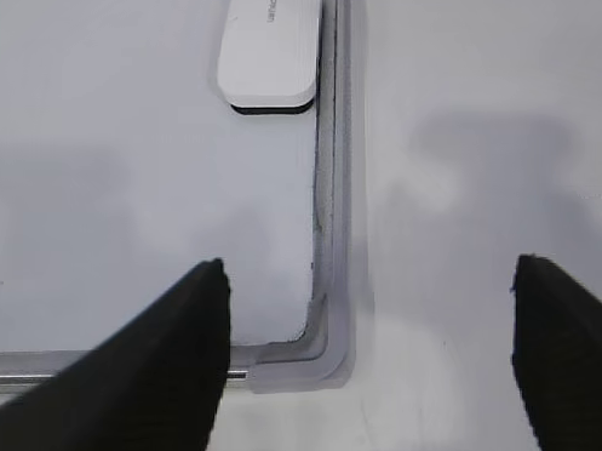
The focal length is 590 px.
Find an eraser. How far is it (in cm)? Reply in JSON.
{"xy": [271, 34], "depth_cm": 37.9}
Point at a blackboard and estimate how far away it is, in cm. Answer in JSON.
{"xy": [107, 84], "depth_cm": 39.1}
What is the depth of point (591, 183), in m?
0.352
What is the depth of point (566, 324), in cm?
9.2
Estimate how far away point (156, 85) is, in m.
0.390
